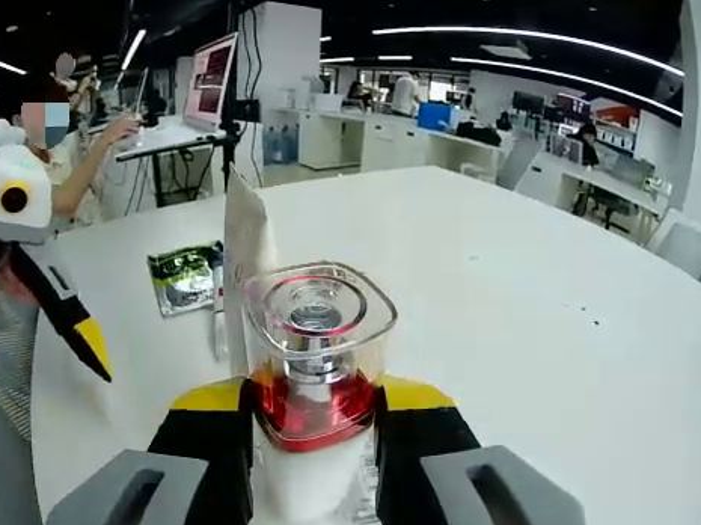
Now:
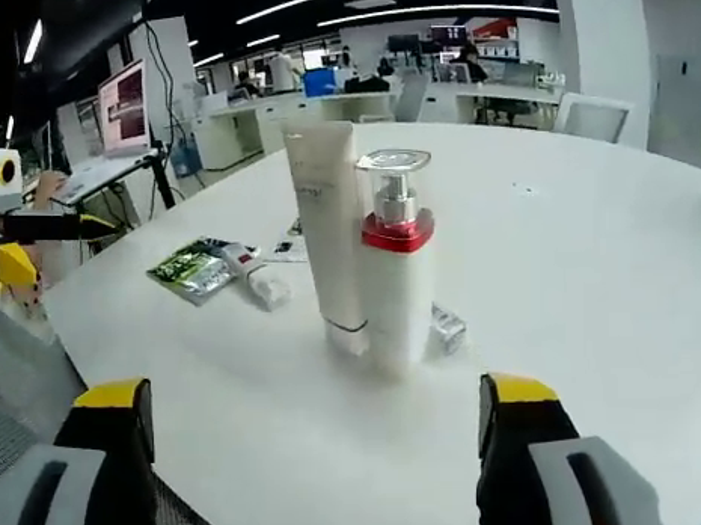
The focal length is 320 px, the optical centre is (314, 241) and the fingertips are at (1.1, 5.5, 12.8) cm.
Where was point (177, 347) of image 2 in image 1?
[118, 351]
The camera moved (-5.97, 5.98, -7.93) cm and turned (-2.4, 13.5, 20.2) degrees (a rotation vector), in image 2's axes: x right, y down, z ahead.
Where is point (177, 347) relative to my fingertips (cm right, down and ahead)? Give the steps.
Same point in image 1: (118, 351)
Lens distortion: too large to triangulate
Depth by eye ≈ 30.1 cm
Right of the camera ≈ -14.5 cm
Down from the camera ≈ 11.1 cm
Offset = (right, down, depth) − fingertips = (-14.5, 11.1, 30.1) − (1.1, 5.5, 12.8) = (-15.6, 5.6, 17.3) cm
Between the fingers? no
